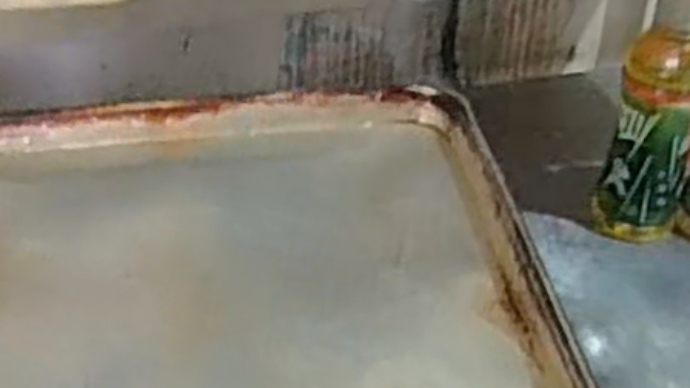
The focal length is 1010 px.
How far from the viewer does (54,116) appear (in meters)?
0.703

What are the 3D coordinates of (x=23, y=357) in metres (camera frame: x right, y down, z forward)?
(-0.179, 0.092, 0.545)

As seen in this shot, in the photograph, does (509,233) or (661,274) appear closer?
(509,233)

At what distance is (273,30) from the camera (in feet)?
3.520

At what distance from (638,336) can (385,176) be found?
27.6cm

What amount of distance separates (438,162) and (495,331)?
0.165 metres

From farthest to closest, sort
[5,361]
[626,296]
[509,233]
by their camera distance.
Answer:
1. [626,296]
2. [509,233]
3. [5,361]

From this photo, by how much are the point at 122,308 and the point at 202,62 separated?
536 millimetres

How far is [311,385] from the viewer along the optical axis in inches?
21.31

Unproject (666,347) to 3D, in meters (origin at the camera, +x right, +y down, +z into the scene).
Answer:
(0.250, 0.121, 0.830)

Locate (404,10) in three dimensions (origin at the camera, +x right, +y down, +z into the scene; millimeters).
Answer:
(62, -200, 1112)

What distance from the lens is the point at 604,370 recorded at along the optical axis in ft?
2.634

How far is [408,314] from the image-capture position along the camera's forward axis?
1.941ft

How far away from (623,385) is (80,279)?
426 mm

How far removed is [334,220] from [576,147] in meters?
0.470

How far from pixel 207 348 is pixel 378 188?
0.623 ft

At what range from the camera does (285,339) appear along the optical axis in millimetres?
569

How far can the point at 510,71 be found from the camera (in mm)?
1174

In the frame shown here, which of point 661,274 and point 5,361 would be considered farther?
point 661,274

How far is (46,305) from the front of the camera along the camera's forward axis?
580mm

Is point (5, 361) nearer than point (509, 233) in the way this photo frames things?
Yes

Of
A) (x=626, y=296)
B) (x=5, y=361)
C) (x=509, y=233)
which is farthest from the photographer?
(x=626, y=296)

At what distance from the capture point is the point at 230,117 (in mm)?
718
